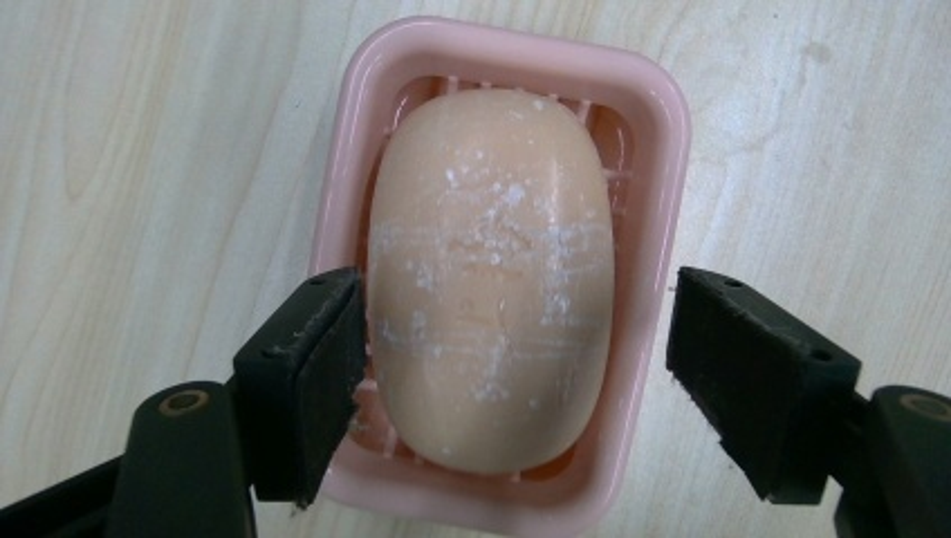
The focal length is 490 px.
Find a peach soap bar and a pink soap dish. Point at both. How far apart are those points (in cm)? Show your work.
Peach soap bar: at (490, 256), depth: about 10.4 cm
Pink soap dish: at (427, 57), depth: about 12.5 cm
Difference in the image plane: about 5.4 cm
Depth difference = 12.5 - 10.4 = 2.1 cm
Straight-line distance = sqrt(difference in the image plane^2 + depth difference^2) = sqrt(5.4^2 + 2.1^2) = 5.8 cm
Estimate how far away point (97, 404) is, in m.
0.154
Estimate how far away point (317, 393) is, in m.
0.073
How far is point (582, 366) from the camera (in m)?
0.109
